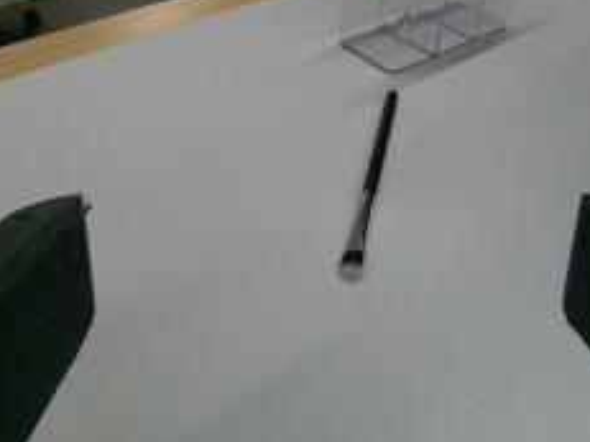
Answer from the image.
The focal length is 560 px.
| the point at x=203, y=404 depth (millimetres) | 208 |
| depth at the point at x=26, y=100 (millimetres) | 352 |
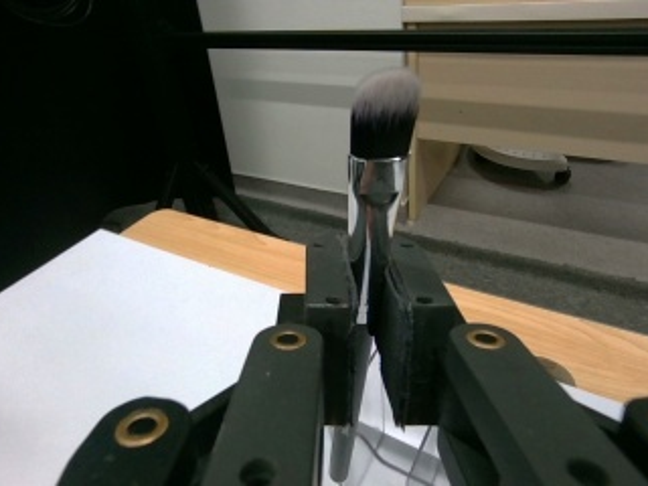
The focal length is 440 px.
| the point at x=248, y=102 depth (millimetres) | 1641 |
| depth at the point at x=493, y=189 (millimetres) | 1758 |
